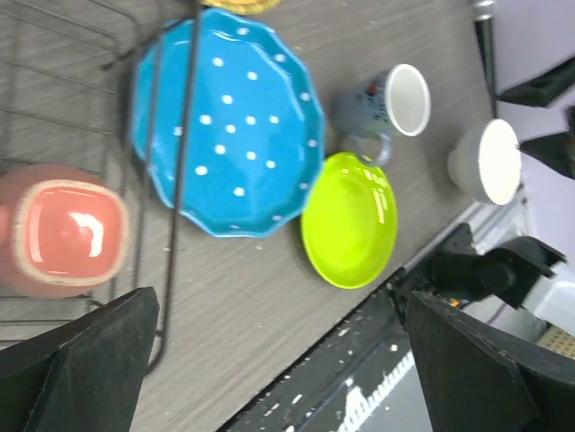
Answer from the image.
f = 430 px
<question>To center the gripper on the blue white-dotted scalloped plate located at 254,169, go left or right?</question>
<answer>Left!</answer>
<question>what sideways move puts the gripper in line with the mug located at 382,109? Measure in meters. Round it.</question>
<answer>I'd say 0.10 m to the right.</answer>
<question>Forward distance along the tool axis, fingertips to the mug located at 382,109? Measure in meters. Round it.</question>
<answer>Around 0.28 m forward.</answer>
<question>How far must the end effector move forward until its tips are level with the blue white-dotted scalloped plate? Measure in meters. Round it.</question>
<answer>0.23 m.</answer>
